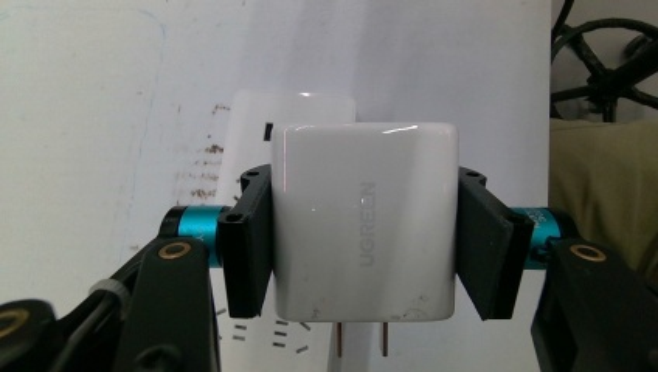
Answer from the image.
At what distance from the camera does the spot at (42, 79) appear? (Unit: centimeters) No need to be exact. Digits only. 29
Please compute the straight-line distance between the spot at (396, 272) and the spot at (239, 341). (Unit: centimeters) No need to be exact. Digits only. 17
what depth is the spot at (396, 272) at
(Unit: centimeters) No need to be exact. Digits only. 7
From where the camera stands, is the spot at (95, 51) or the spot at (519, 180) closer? spot at (519, 180)
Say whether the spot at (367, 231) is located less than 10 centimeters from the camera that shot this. yep
